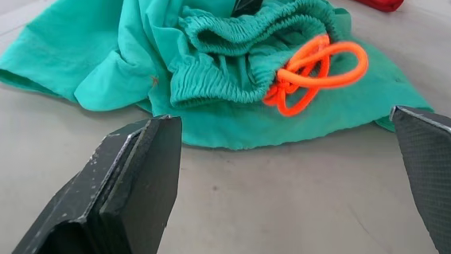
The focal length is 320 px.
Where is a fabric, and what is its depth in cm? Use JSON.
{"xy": [144, 35], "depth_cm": 20.4}
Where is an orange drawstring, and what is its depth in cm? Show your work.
Position in the image: (316, 51)
Edge pixels: (262, 100), (359, 46)
Size in pixels = sqrt((359 - 262)**2 + (100 - 46)**2) = 111 px
Actual size ~ 6.2 cm
Distance from the camera = focal length * actual size / size in pixels = 320 * 6.2 / 111 = 17.9 cm
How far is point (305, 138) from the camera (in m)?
0.193
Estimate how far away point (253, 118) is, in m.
0.196
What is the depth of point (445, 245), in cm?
7.2
